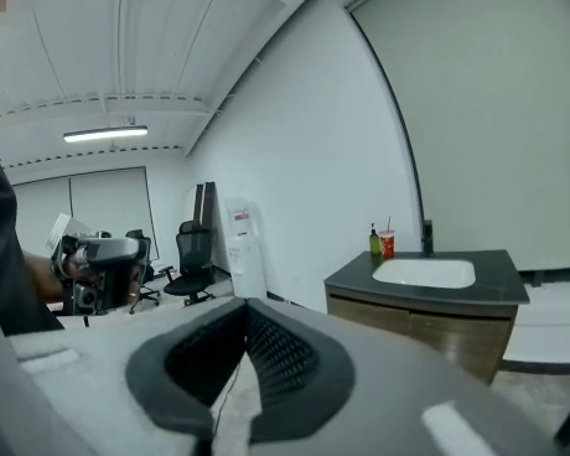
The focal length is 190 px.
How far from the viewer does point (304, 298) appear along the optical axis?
1.782 meters

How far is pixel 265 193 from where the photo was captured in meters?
1.887

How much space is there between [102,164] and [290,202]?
3752 millimetres

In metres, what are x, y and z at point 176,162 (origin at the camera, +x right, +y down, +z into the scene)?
(-2.322, -1.392, 3.427)

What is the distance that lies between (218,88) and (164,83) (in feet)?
2.206

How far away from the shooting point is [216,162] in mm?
2608

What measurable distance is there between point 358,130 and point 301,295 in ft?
4.849

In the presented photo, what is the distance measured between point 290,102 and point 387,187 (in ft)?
3.415

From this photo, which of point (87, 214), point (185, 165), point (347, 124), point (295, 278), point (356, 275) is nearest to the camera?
point (356, 275)

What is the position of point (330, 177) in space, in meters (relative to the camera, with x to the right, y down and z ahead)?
(0.331, -0.354, 1.313)

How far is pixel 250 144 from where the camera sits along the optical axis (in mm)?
1893

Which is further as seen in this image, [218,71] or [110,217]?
[110,217]

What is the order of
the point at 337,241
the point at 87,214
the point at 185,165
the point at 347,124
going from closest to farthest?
the point at 347,124
the point at 337,241
the point at 87,214
the point at 185,165

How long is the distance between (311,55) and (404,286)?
5.291 ft

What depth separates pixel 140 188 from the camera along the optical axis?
302.3 centimetres

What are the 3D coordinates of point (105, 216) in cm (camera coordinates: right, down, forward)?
(-339.9, -13.9, 259.1)

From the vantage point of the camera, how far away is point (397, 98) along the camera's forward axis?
956mm

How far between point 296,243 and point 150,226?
10.479ft

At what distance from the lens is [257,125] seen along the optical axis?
1750 mm

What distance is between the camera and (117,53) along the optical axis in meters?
0.808

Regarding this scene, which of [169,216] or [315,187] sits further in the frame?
[169,216]

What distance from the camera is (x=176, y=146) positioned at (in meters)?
3.335

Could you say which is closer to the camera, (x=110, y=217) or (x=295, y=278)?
(x=295, y=278)
